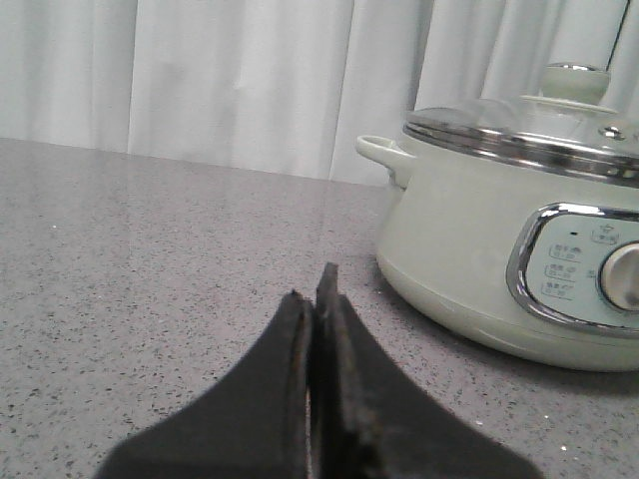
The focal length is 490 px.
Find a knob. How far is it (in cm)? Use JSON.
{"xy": [620, 271], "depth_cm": 27.2}
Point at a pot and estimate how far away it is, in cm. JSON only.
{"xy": [509, 239], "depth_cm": 29.4}
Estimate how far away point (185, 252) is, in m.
0.428
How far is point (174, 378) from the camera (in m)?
0.264
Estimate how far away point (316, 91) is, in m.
0.744
